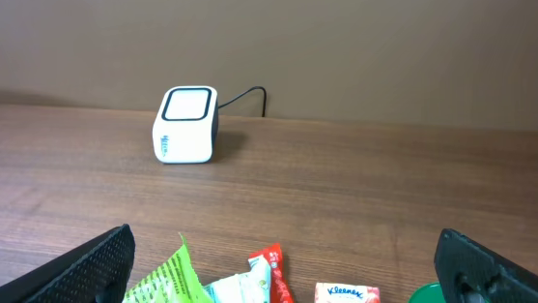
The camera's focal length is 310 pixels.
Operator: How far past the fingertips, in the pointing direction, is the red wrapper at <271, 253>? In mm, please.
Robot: about 154 millimetres
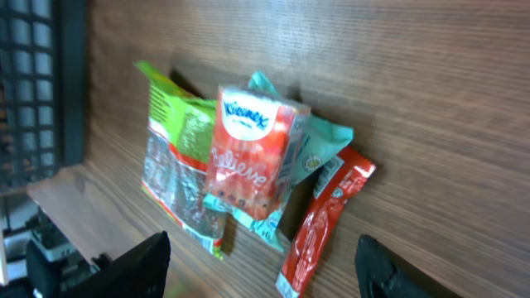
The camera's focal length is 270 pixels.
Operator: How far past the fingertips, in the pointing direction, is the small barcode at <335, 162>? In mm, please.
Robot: about 92 millimetres
